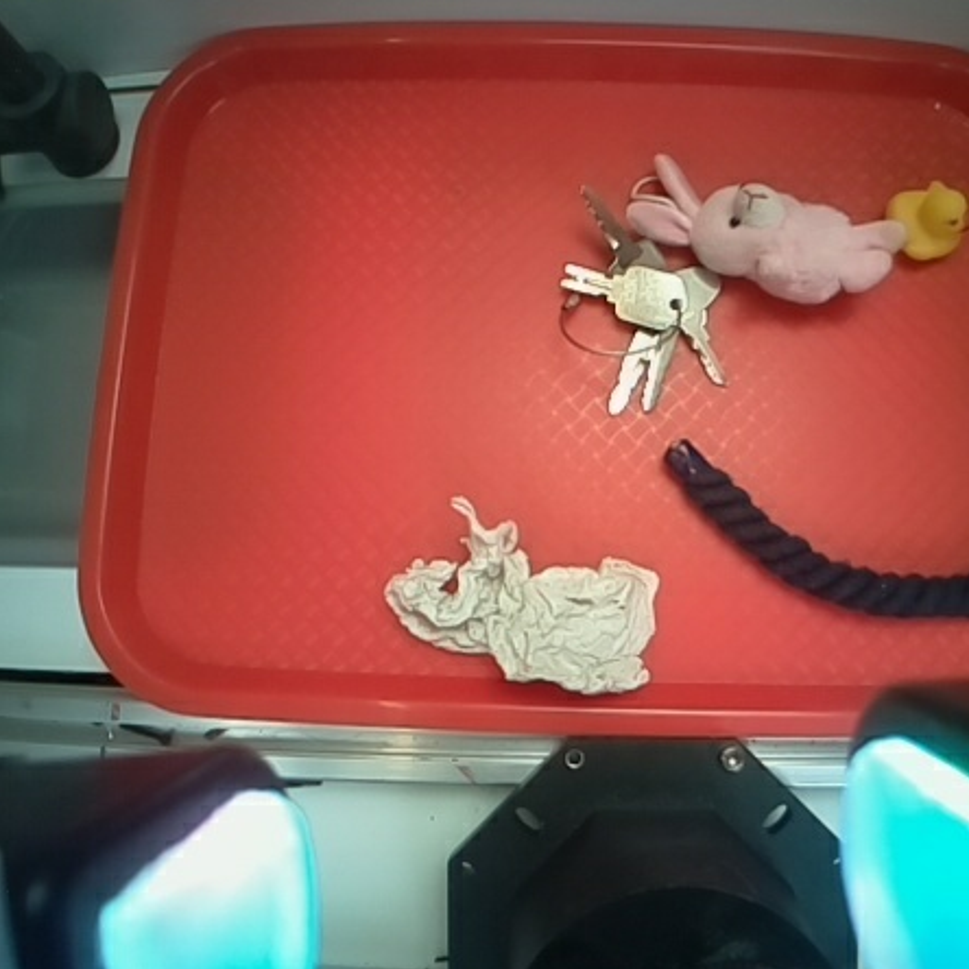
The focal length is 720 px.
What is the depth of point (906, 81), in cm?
32.9
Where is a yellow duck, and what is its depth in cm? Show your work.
Location: (932, 212)
Edge pixels: (920, 190), (942, 257)
Apparent span = sqrt((942 - 920)^2 + (257 - 190)^2) = 71 px
Actual span ≈ 3.0 cm
Distance = focal length * actual span / apparent span = 720 * 3.0 / 71 = 30.4 cm
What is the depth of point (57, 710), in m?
0.303
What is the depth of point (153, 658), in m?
0.297
